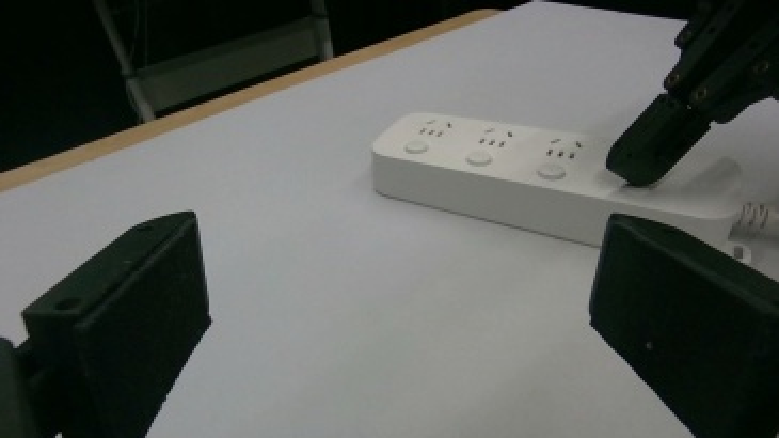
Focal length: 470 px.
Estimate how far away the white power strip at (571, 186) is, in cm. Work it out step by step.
Actual span ≈ 19.7 cm
Endpoints: (374, 156), (737, 213)
Span in pixels = √((737 − 374)² + (213 − 156)²) = 367 px
Distance = focal length × actual span ÷ span in pixels = 470 × 19.7 ÷ 367 = 25.2 cm
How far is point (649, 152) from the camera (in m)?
0.23
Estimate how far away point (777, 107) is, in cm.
35.1
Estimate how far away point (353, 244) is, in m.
0.29
